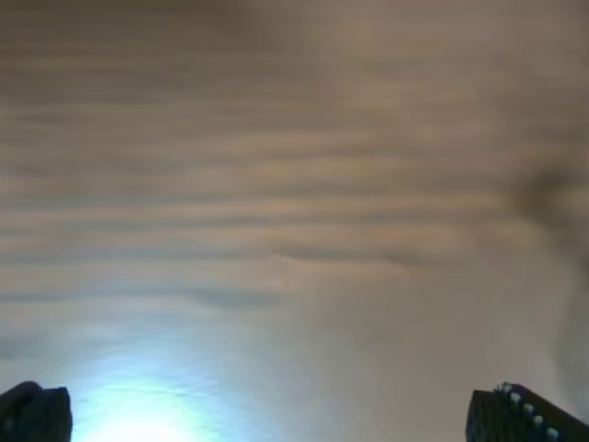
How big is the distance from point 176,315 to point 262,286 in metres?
0.04

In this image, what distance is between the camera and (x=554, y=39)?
0.897ft

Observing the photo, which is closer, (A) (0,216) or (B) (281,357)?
(A) (0,216)

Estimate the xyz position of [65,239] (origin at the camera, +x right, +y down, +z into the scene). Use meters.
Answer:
(-0.088, 0.007, 0.197)

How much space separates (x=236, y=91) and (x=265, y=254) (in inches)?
2.73

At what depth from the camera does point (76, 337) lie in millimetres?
201

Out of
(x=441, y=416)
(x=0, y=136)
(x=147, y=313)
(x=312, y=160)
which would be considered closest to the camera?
(x=0, y=136)

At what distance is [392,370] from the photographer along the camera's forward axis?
0.26 metres

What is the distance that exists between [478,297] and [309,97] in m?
0.14

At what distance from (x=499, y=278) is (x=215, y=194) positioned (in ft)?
0.51

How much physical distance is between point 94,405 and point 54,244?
0.07 meters

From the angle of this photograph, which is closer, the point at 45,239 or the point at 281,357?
the point at 45,239

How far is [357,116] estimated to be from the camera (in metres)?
0.24

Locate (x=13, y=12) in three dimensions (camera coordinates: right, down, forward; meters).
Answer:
(-0.100, -0.075, 0.184)

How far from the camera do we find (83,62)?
19.3 centimetres

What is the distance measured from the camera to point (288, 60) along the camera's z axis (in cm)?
22.3

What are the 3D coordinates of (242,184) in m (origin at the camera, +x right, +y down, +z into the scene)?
(-0.022, -0.015, 0.220)

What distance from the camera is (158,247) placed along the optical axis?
0.688ft

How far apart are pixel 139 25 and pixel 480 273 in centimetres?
19.8

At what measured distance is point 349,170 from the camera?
23.8cm

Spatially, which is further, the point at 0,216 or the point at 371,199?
the point at 371,199

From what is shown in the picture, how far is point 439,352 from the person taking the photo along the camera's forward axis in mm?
266

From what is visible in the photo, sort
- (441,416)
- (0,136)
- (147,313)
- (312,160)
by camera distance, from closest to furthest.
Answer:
1. (0,136)
2. (147,313)
3. (312,160)
4. (441,416)
